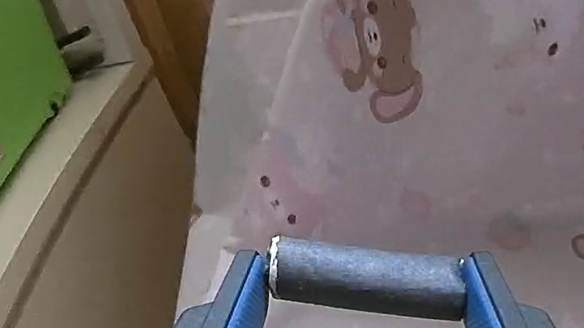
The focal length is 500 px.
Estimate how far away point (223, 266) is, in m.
0.282
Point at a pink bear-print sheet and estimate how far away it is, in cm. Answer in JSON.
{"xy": [526, 48], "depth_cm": 21.2}
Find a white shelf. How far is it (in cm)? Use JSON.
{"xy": [97, 96], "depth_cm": 48.5}
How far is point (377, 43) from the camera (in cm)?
25.9
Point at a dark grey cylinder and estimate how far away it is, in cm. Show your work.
Location: (366, 280)
Opposite edges: (363, 312), (371, 249)
Apparent span = √((371 − 363)² + (312 − 249)²) = 64 px
True span ≈ 1.6 cm
Distance from the camera = focal length × true span ÷ apparent span = 500 × 1.6 ÷ 64 = 12.5 cm
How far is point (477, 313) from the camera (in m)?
0.101
